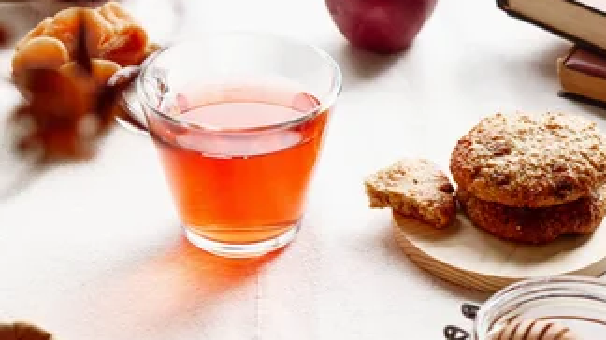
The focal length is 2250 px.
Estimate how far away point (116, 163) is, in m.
1.07
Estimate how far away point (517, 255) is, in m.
0.99
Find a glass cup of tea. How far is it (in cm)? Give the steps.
Location: (238, 135)
Edges: (238, 32), (240, 256)
Span in pixels = √((240 − 238)² + (256 − 32)²) = 224 px
Physical span ≈ 10.0 cm
Distance = focal length × physical span ÷ span in pixels = 2250 × 10.0 ÷ 224 = 100.4 cm
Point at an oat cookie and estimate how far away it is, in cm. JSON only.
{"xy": [533, 159], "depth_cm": 98.5}
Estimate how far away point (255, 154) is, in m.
0.97
